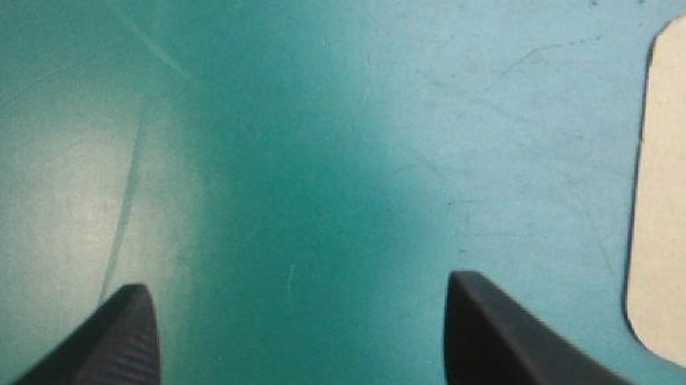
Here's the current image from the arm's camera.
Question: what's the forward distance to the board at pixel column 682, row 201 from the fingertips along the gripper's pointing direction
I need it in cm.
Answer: 11.8 cm

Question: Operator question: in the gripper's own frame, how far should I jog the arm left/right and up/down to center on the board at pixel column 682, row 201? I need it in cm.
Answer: 14.2 cm to the right and 3.0 cm down

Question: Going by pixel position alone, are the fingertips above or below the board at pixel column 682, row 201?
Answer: below

